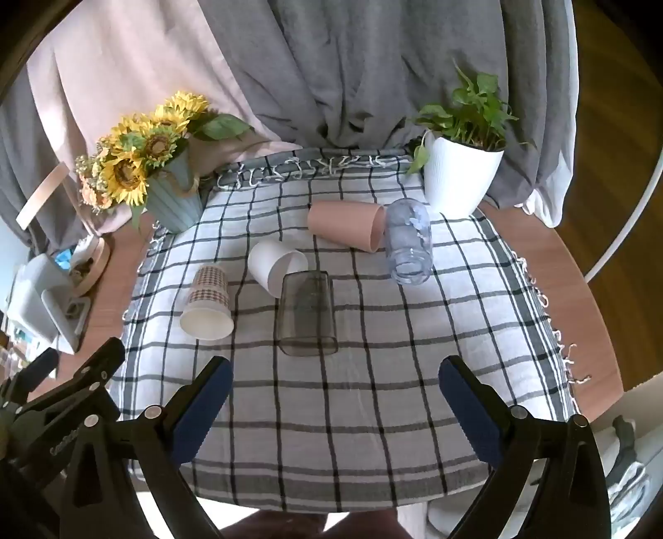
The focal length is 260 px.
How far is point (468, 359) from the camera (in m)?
0.285
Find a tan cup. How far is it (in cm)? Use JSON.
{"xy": [351, 223], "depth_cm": 35.2}
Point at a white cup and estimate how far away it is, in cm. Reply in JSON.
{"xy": [272, 259], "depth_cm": 31.0}
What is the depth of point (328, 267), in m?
0.383
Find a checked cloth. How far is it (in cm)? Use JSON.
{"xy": [355, 429], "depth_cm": 25.3}
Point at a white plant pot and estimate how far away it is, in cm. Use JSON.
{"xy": [459, 173], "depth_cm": 34.5}
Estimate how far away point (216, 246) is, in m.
0.429
